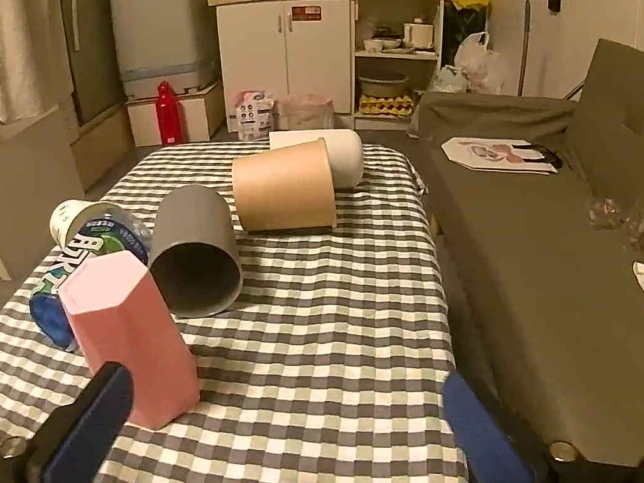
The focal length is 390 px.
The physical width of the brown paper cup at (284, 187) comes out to 3 in.
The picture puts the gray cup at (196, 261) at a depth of 13 in.
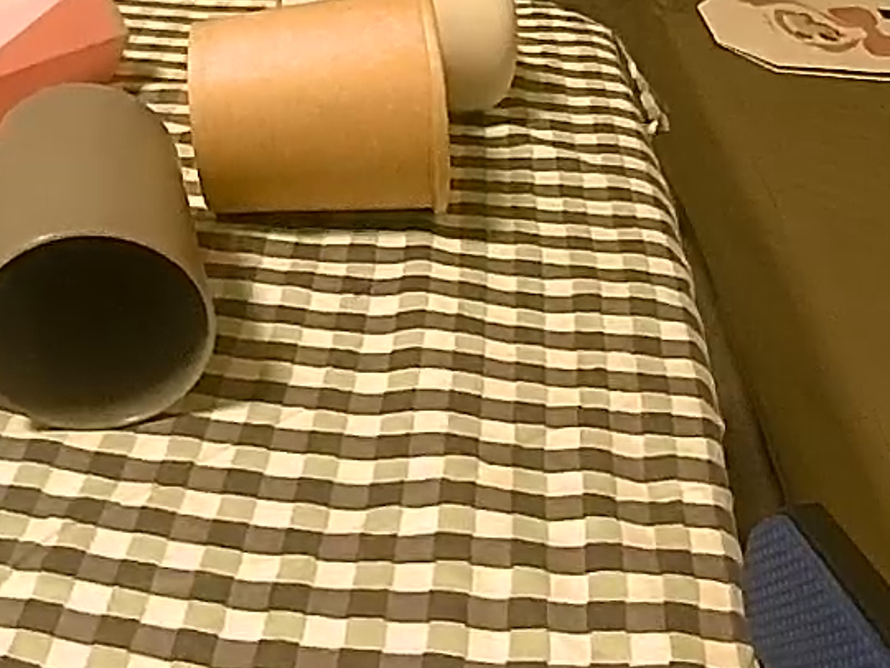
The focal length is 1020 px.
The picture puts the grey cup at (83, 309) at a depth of 13 in.
